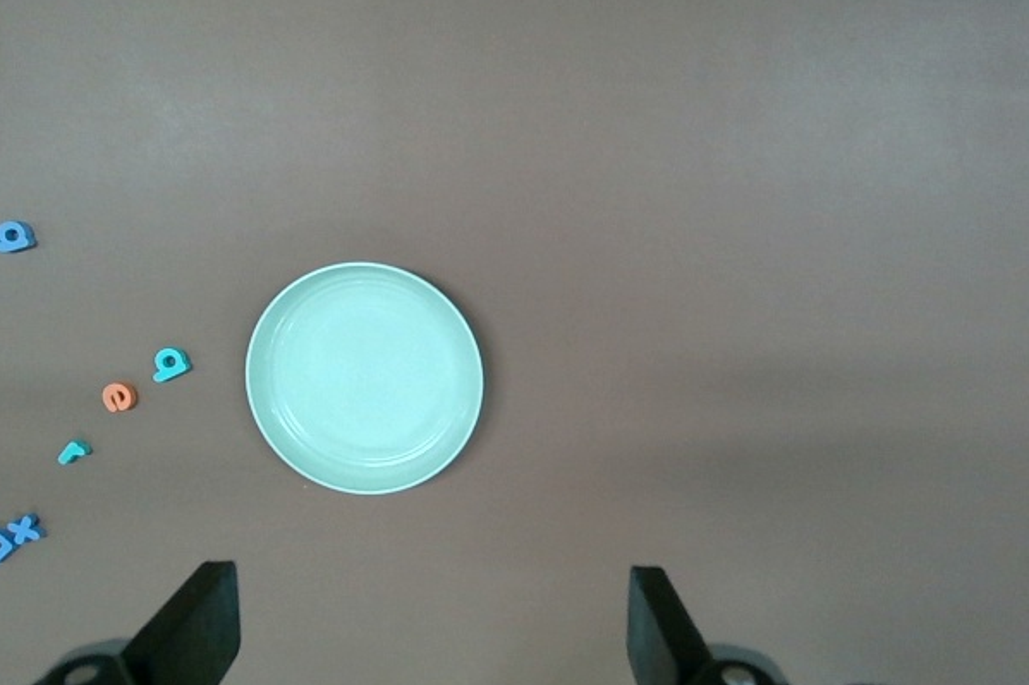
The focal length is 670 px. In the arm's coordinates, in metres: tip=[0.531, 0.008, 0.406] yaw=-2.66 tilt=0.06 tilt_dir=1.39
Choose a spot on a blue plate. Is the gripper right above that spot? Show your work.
Blue plate: at (363, 357)
Going straight down, the gripper lands at: (482, 332)
Error right in the picture ≈ -0.102 m
Error up in the picture ≈ -0.021 m
Picture right, in the arm's axes = (cos(yaw), sin(yaw)) = (cos(-2.66), sin(-2.66)) = (-0.886, -0.463)
Picture up, in the arm's axes = (-sin(yaw), cos(yaw)) = (0.463, -0.886)
Move = error right × picture right + error up × picture up = -0.102 × (-0.886, -0.463) + (-0.021) × (0.463, -0.886) = (0.081, 0.066) m
Goal = tip + move = (0.531, 0.008) + (0.081, 0.066) = (0.612, 0.074) m
Length of the move = √(0.081² + 0.066²) = 0.104 m
Lined up (within 0.02 m)? 0.104 ≥ 0.02, so no
